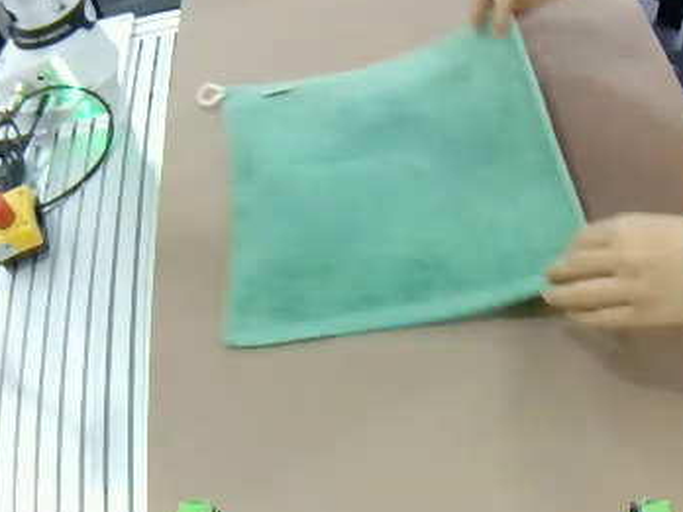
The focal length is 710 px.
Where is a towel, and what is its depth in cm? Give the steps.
Pixel: (387, 187)
Edges: (231, 233), (560, 149)
Size in the image = √((560 - 231)² + (233 - 149)²) = 340 px
Real size ≈ 34.7 cm
Depth = focal length · real size / size in the image = 710 · 34.7 / 340 = 72.5 cm
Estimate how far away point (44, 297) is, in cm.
83.1
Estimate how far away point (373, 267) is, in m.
0.665
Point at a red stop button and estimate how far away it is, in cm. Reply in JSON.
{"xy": [6, 210], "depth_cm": 78.9}
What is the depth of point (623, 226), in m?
0.506
